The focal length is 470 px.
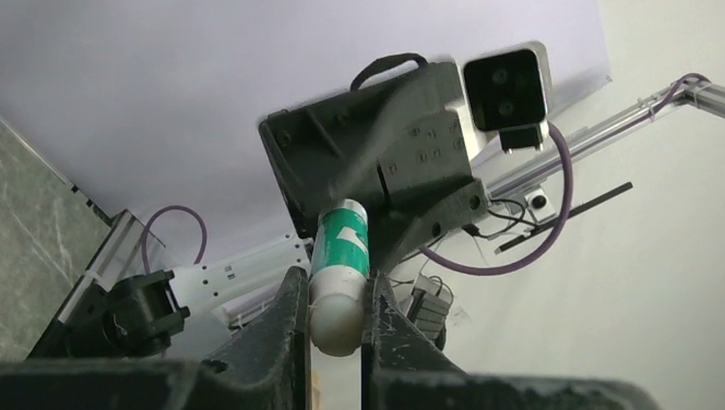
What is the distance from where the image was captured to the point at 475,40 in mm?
766

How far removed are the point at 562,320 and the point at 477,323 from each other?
0.260 m

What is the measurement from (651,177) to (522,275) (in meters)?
0.382

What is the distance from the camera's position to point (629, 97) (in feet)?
3.088

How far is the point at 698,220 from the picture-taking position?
3.963 ft

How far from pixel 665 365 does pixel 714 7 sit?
3.753 feet

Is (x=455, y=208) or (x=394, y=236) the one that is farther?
(x=455, y=208)

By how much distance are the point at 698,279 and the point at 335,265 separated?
1.548 m

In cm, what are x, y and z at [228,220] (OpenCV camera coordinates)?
(-23.6, 2.9, 83.7)

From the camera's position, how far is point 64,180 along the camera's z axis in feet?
2.444

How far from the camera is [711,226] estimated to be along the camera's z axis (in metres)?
1.224

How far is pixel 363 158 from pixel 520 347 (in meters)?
1.344

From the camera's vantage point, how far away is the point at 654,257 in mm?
1255

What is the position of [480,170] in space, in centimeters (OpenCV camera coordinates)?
(22.4, -6.4, 89.1)

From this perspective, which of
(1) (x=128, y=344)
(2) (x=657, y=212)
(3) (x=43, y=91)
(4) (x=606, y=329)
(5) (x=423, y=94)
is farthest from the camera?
(4) (x=606, y=329)

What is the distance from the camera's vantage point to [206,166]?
2.572ft

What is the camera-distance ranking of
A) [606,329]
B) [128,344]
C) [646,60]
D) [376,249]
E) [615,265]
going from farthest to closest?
[606,329], [615,265], [646,60], [128,344], [376,249]

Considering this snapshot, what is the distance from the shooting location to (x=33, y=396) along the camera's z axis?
0.033m

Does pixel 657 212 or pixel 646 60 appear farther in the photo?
pixel 657 212

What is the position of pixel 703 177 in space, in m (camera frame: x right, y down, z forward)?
(0.831, -0.067, 1.132)

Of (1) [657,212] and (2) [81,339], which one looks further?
(1) [657,212]

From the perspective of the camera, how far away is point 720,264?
1305 millimetres
